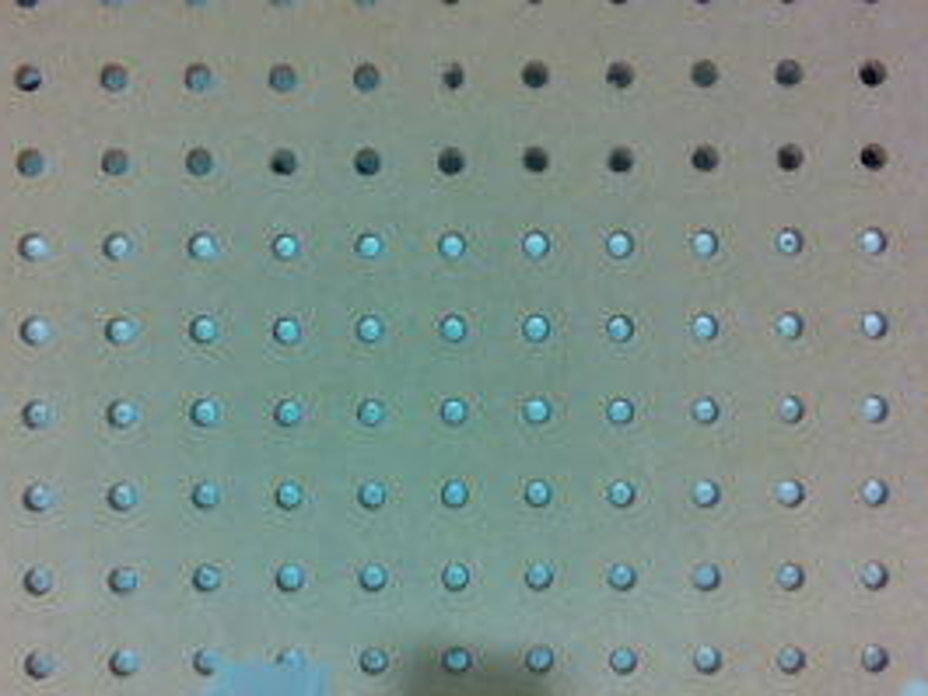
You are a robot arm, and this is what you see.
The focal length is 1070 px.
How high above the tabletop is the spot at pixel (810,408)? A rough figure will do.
0 centimeters
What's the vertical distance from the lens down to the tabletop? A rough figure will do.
33 centimeters
